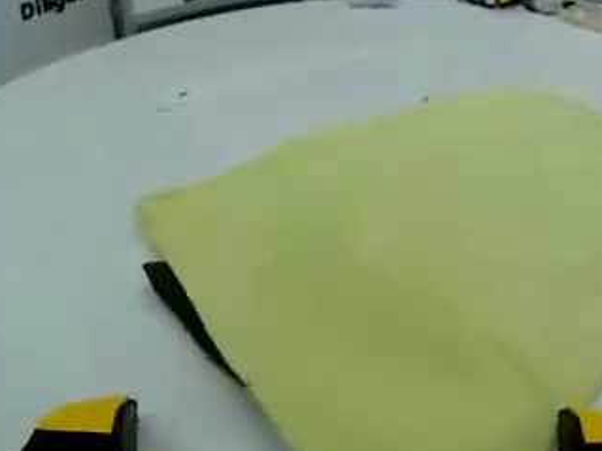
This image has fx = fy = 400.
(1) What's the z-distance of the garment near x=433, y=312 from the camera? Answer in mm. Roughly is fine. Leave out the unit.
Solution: 149
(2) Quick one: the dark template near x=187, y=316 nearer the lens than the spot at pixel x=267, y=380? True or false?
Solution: false
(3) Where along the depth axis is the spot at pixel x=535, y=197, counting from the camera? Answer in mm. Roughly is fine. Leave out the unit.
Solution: 206
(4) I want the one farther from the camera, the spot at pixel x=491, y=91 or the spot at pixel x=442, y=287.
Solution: spot at pixel x=491, y=91
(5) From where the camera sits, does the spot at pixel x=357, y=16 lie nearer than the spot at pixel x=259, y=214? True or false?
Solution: false
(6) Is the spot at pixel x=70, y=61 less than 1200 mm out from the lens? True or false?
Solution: true
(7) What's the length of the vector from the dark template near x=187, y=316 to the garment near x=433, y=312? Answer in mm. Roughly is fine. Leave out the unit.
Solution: 99
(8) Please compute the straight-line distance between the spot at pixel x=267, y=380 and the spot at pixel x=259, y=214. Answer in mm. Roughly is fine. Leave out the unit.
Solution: 98
